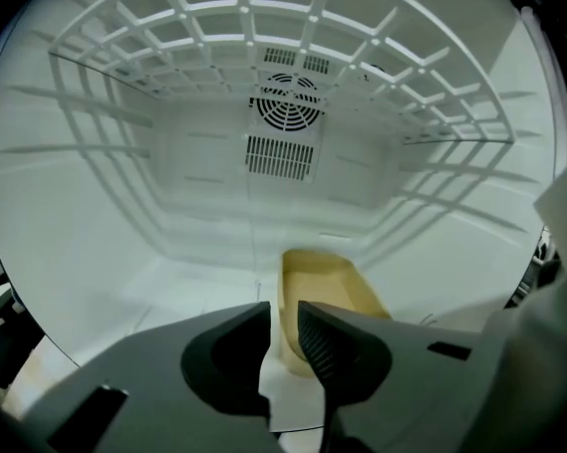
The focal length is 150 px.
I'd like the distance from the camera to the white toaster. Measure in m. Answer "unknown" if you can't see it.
unknown
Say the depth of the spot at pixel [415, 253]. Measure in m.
0.154
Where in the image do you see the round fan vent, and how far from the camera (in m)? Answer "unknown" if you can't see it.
[289, 108], 0.163 meters
